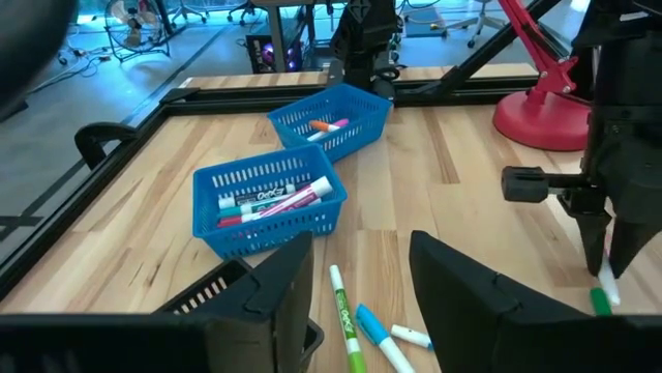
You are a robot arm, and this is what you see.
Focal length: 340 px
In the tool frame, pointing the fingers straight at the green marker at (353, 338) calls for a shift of 0.6 cm to the right and 15.1 cm down.
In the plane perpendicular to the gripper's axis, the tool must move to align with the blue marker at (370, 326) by 2.1 cm to the right and 14.7 cm down.
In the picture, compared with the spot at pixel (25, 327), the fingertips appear higher.
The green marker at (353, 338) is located 19.2 cm from the end effector's fingertips.
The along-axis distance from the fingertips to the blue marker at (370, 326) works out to 12.6 cm.
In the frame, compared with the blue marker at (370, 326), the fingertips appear higher.
